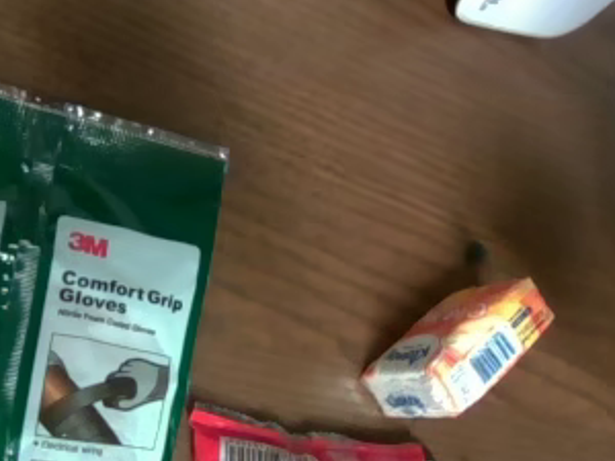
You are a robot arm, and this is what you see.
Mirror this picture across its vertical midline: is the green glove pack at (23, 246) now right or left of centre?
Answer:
Right
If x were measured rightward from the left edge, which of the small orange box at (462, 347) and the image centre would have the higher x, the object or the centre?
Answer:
The object
